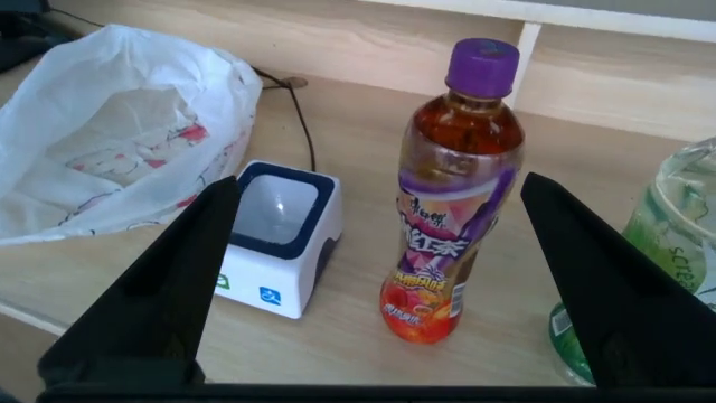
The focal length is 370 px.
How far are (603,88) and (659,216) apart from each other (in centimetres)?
39.9

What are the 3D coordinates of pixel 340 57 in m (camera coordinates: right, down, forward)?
(-0.030, -0.243, 0.607)

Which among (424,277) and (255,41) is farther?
(255,41)

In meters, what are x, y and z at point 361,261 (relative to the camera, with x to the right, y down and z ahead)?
(0.003, 0.054, 0.347)

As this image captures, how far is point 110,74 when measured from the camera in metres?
0.50

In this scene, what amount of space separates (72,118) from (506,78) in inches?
21.08

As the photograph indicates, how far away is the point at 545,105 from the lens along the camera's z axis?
20.99 inches

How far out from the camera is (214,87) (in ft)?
1.62

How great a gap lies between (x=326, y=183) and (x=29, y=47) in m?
0.76

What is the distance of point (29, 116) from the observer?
16.45 inches

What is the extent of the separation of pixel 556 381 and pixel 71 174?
1.730 feet

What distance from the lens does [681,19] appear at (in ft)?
1.15

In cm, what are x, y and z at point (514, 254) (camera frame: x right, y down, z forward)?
(15.1, 4.9, 35.5)

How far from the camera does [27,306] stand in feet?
1.05

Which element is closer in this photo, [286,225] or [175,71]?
[286,225]

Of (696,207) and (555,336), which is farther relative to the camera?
(555,336)

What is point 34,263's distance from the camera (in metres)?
0.35

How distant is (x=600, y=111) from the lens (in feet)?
1.70

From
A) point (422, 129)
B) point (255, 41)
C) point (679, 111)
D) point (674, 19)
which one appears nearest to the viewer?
point (422, 129)

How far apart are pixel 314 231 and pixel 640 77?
485 mm

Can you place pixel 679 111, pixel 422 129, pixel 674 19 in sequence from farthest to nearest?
pixel 679 111 > pixel 674 19 > pixel 422 129

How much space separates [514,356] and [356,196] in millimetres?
217

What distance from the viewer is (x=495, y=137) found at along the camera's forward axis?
0.556 ft
